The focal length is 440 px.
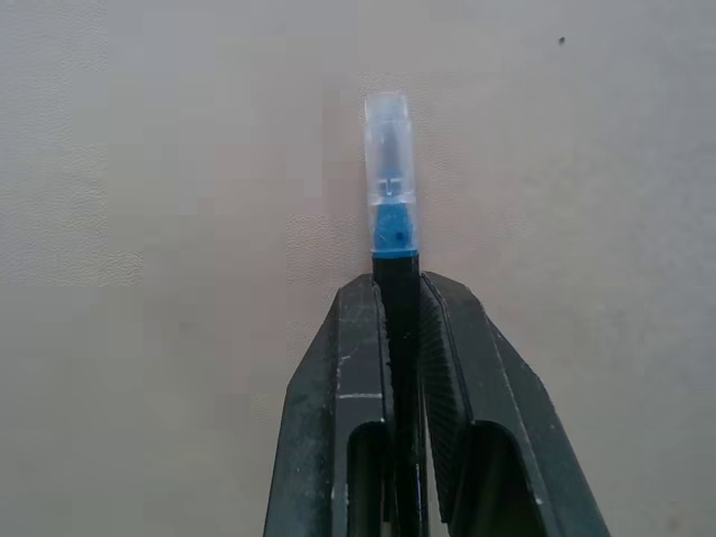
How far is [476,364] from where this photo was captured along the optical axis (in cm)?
6.6

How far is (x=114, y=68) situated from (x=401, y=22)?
0.07m

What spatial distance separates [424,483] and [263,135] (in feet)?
0.28

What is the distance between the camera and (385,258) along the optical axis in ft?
0.31

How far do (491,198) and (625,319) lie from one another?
0.156ft

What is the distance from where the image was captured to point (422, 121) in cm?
10.3

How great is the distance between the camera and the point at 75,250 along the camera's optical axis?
10.3 cm

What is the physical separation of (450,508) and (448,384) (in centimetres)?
1.9

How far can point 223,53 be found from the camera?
0.10 meters

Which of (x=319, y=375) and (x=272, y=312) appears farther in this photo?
(x=272, y=312)

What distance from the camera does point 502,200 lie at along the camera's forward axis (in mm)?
107

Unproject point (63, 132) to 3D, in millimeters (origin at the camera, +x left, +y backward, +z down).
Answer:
(69, -102, -32)

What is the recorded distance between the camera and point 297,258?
104 millimetres

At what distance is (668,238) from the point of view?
0.11 m

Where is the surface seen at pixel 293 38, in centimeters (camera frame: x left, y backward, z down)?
(1.5, -10.1, -5.4)

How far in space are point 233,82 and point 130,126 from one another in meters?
0.03

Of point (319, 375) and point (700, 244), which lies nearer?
point (319, 375)

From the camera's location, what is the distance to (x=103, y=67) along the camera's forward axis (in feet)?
0.34

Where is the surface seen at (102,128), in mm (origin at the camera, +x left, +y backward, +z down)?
(60, -103, -34)

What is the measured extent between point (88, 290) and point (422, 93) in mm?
92
